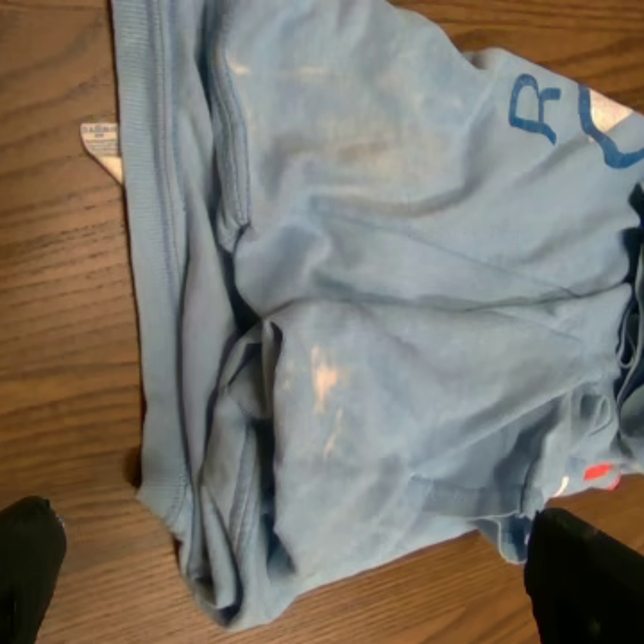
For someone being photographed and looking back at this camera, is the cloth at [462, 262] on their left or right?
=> left
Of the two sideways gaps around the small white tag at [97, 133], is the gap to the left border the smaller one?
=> yes
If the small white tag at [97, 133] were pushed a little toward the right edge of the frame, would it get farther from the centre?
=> no
